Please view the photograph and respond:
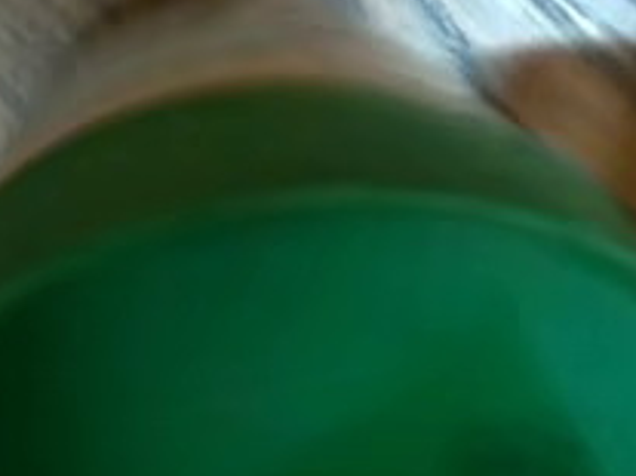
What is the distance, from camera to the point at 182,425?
5.7 centimetres

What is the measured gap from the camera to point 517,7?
133 mm

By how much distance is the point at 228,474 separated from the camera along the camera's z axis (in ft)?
0.192

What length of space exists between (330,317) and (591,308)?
14 mm

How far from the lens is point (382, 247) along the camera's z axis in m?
0.055

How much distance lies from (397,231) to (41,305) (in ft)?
0.065

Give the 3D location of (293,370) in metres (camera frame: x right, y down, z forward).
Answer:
(-0.002, 0.008, 0.057)

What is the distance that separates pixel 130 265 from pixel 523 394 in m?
0.024

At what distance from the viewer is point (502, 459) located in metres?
0.060

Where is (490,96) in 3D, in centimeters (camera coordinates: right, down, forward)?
(2.2, -1.8, 13.7)

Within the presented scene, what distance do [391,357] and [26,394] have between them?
0.82 inches

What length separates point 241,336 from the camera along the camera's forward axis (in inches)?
2.19

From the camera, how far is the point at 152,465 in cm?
5.8

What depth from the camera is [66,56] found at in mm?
130

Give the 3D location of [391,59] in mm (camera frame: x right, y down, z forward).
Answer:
(9, -23, 134)

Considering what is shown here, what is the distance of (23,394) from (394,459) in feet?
0.072

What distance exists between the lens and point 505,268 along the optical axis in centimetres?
5.6
